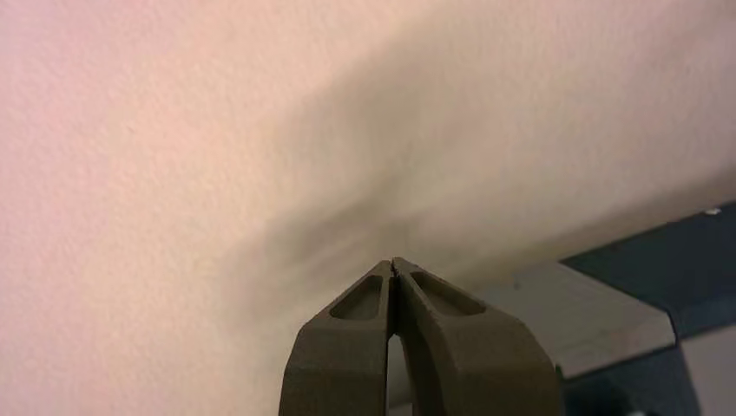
depth from camera for the spot at pixel (566, 23)
I need it in centimetres. Roughly is fine.

About 19 centimeters.

Find the depth of the spot at pixel (81, 267). I need it in centimetres. Roughly is fine.

About 21 centimeters.

Tell me how far it is between the spot at pixel (534, 165) and the spot at pixel (507, 233). I need it in centimetres. Roughly is fine.

About 4 centimeters.

